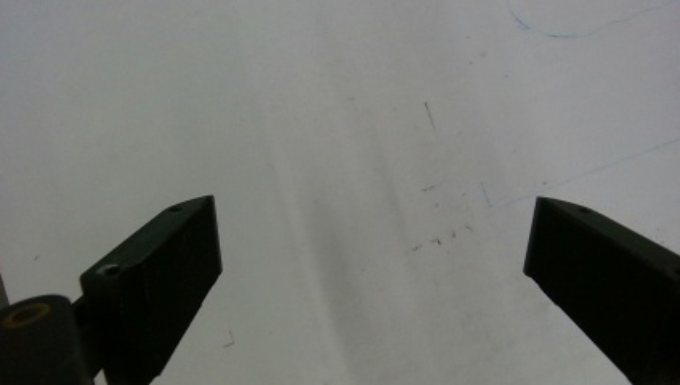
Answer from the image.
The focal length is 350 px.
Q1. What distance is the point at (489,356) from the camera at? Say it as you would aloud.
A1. seven inches

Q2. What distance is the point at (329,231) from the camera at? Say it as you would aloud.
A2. seven inches

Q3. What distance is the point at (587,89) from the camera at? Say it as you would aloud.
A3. seven inches

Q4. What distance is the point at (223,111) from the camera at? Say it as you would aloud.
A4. seven inches

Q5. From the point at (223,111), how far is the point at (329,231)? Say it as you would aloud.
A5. three inches

